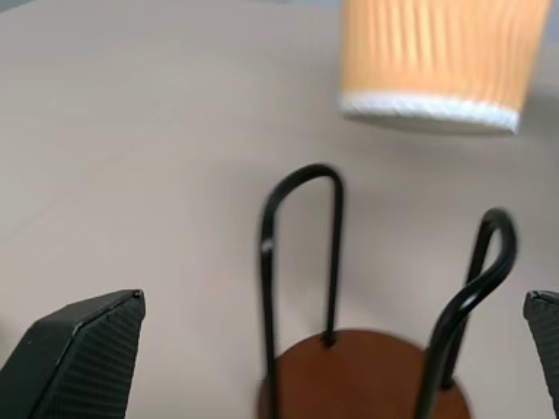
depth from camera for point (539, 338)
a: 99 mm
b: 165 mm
a

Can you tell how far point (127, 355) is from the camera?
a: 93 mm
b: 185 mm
a

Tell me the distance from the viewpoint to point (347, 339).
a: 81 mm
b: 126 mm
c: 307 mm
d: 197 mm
c

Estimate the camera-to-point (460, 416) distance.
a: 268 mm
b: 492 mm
a

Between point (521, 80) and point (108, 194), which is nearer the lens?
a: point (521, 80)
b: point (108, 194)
a

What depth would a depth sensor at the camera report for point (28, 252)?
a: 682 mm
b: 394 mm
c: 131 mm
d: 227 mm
b

